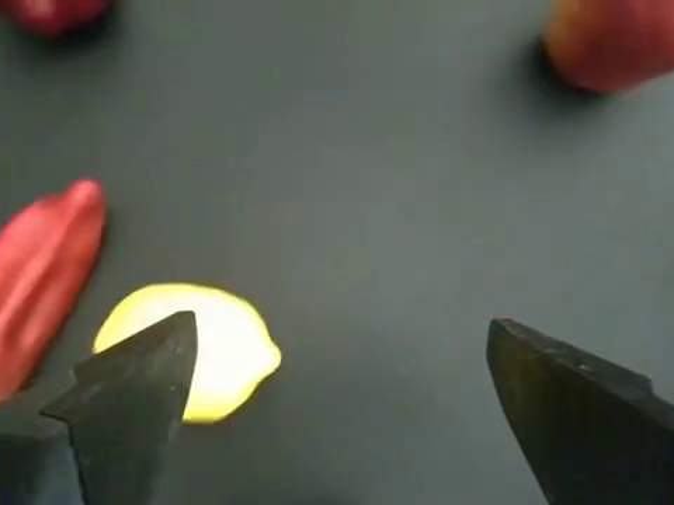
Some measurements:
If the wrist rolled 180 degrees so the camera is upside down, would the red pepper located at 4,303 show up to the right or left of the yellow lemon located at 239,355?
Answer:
Right
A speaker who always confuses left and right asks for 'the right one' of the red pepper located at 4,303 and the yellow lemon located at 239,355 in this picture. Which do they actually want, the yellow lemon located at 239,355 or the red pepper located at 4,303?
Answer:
The red pepper
